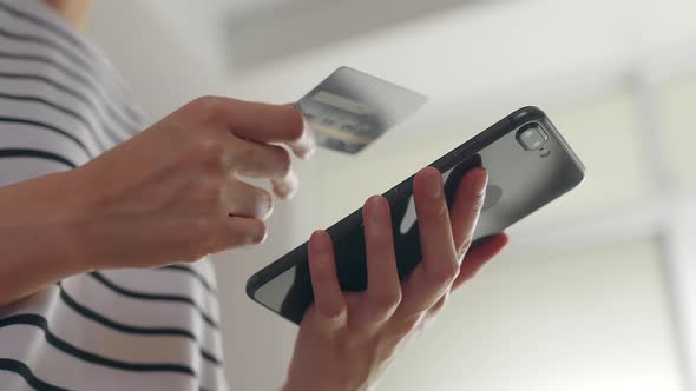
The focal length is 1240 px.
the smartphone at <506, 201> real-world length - 0.15 m
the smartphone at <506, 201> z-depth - 0.57 m
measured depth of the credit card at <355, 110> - 0.56 m
